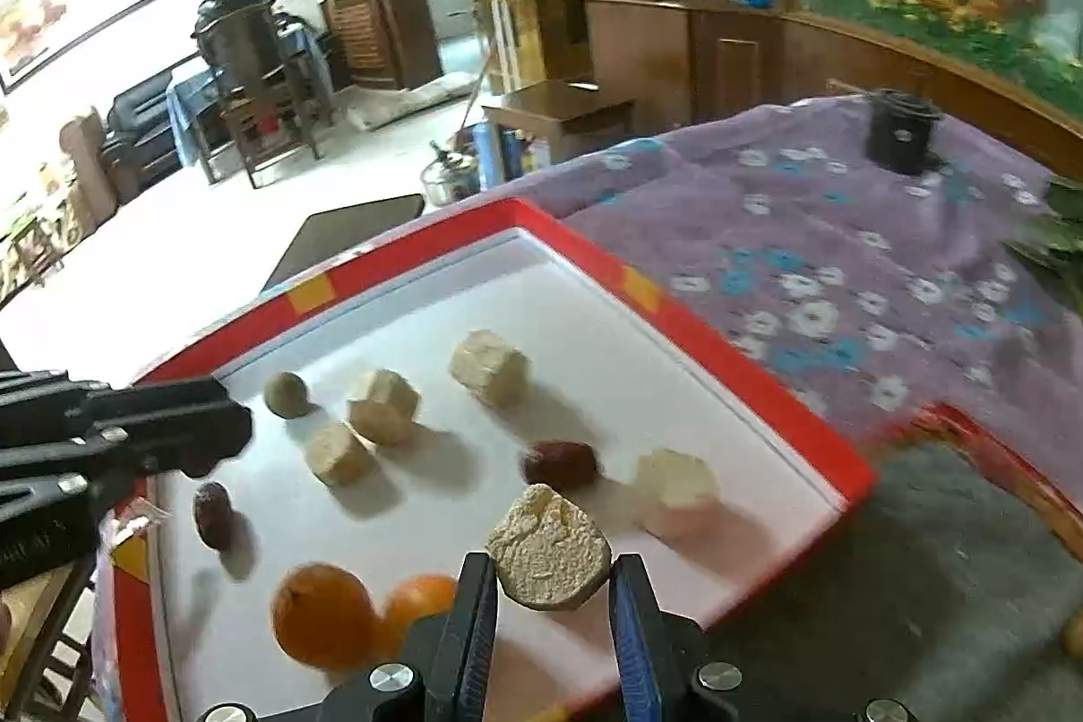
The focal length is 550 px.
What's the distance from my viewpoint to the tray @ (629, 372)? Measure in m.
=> 0.238 m.
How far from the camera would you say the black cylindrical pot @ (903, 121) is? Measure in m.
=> 0.323 m.
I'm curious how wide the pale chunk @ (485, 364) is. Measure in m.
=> 0.033 m.
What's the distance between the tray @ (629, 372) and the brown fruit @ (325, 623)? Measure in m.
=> 0.159 m.
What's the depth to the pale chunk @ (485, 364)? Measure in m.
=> 0.216 m.
